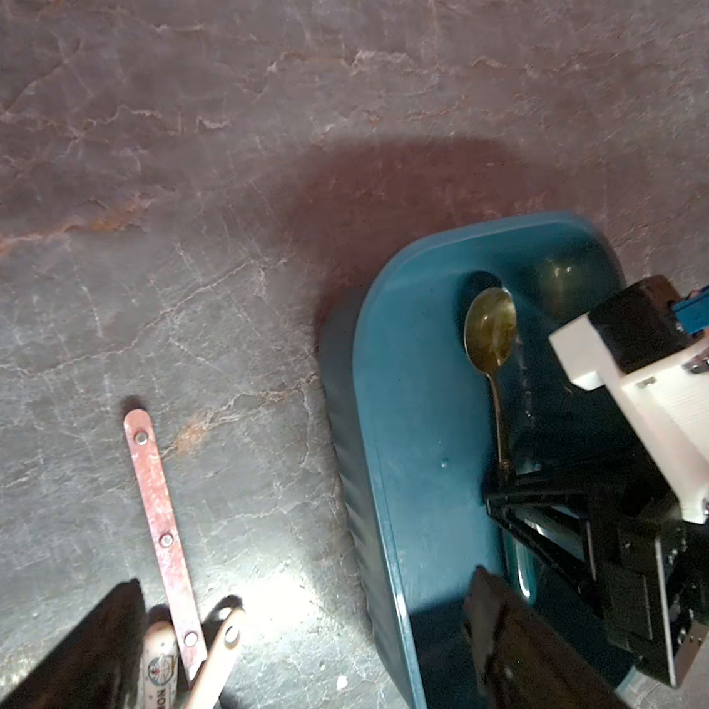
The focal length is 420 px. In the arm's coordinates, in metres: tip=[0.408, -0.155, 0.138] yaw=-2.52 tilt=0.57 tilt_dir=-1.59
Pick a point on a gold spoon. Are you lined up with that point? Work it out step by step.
Gold spoon: at (490, 328)
Spot straight below the gripper: (218, 464)
Error right in the picture: about 0.162 m
Error up in the picture: about 0.065 m
Picture right, in the arm's axes = (cos(yaw), sin(yaw)) = (cos(-2.52), sin(-2.52)) = (-0.813, -0.582)
Picture up, in the arm's axes = (-sin(yaw), cos(yaw)) = (0.582, -0.813)
Move = error right * picture right + error up * picture up = 0.162 * (-0.813, -0.582) + 0.065 * (0.582, -0.813) = (-0.094, -0.147) m
Goal = tip + move = (0.408, -0.155) + (-0.094, -0.147) = (0.314, -0.302) m
Distance to move = sqrt((-0.094)^2 + (-0.147)^2) = 0.174 m
Lined up (within 0.02 m)? 0.174 >= 0.02, so no
